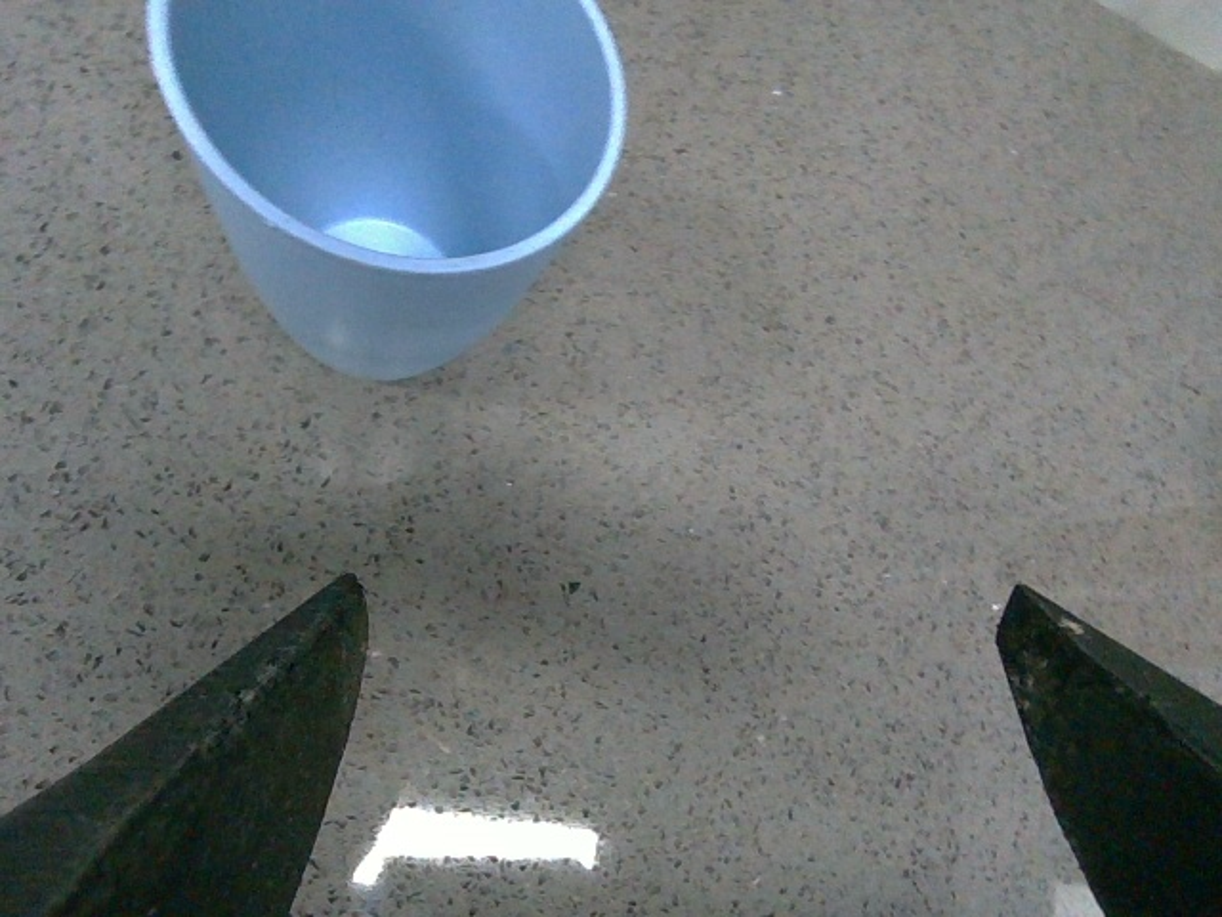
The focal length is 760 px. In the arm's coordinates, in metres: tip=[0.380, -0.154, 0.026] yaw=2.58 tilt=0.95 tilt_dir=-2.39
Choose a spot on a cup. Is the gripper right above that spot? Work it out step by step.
Cup: at (401, 157)
Where the gripper would land: (481, 691)
Offset right in the picture ~ -0.043 m
Offset up in the picture ~ 0.131 m
Picture right, in the arm's axes = (cos(yaw), sin(yaw)) = (cos(2.58), sin(2.58)) = (-0.846, 0.533)
Picture up, in the arm's axes = (-sin(yaw), cos(yaw)) = (-0.533, -0.846)
Move = offset right * picture right + offset up * picture up = -0.043 * (-0.846, 0.533) + 0.131 * (-0.533, -0.846) = (-0.033, -0.134) m
Goal = tip + move = (0.380, -0.154) + (-0.033, -0.134) = (0.347, -0.288) m
Length of the move = sqrt((-0.033)**2 + (-0.134)**2) = 0.138 m
Lined up (within 0.02 m)? 0.138 >= 0.02, so no
